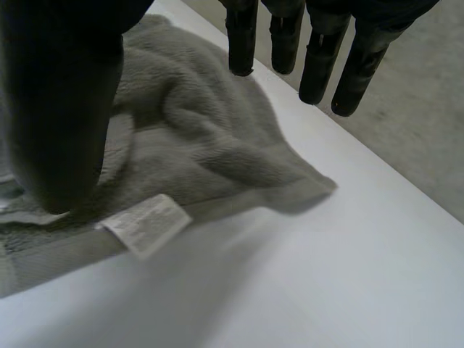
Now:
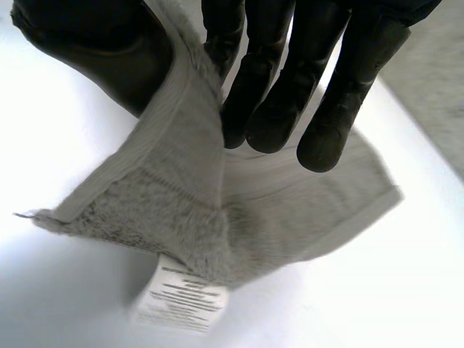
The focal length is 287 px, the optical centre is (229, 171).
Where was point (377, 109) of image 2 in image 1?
[314, 126]
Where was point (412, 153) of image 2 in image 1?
[353, 158]
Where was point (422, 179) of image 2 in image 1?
[368, 179]
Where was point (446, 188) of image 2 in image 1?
[390, 182]
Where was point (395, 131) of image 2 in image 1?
[334, 142]
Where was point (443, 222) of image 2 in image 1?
[396, 213]
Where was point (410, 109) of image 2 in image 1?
[341, 121]
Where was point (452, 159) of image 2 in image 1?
[388, 157]
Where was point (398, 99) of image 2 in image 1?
[329, 115]
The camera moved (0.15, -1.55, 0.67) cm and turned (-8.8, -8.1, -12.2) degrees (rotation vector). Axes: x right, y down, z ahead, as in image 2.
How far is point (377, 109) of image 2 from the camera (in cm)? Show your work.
Match in image 1: (314, 126)
Lens distortion: small
With the camera's turn undone = (314, 126) rotated by (8.8, 8.1, 12.2) degrees = (377, 101)
Disparity in y = 101 - 109 = -8 px, too small to triangulate
Estimated depth ~ 55.9 cm
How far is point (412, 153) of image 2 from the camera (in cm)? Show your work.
Match in image 1: (353, 158)
Lens distortion: small
With the camera's turn undone = (353, 158) rotated by (8.8, 8.1, 12.2) degrees = (411, 144)
Disparity in y = 144 - 153 = -9 px, too small to triangulate
Estimated depth ~ 53.3 cm
